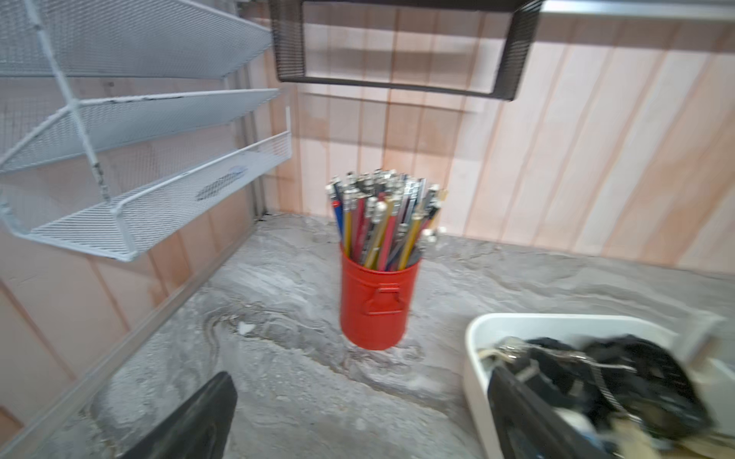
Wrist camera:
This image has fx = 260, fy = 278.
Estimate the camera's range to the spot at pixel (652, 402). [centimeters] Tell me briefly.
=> Approximately 21.6 centimetres.
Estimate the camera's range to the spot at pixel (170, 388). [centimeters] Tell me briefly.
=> Approximately 25.9 centimetres.
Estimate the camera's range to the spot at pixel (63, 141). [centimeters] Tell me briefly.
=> Approximately 20.5 centimetres.
